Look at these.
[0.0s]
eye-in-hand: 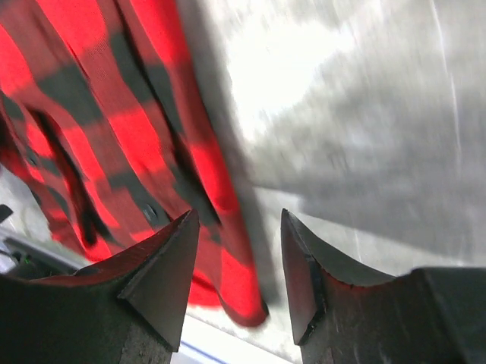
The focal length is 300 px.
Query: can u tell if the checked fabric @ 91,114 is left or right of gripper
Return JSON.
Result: {"estimate": "left"}
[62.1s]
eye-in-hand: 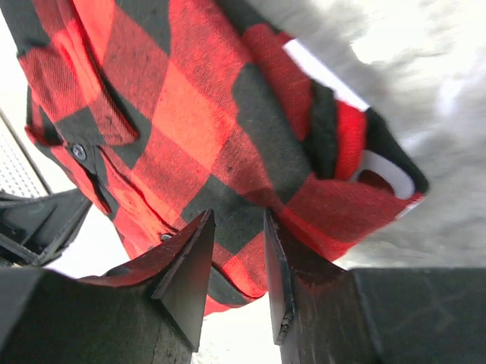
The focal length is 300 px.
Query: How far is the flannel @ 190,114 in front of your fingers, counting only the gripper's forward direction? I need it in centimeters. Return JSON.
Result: {"estimate_cm": 2.1}
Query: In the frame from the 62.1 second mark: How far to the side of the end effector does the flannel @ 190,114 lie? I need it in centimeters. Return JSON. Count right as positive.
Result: {"right_cm": -2.0}
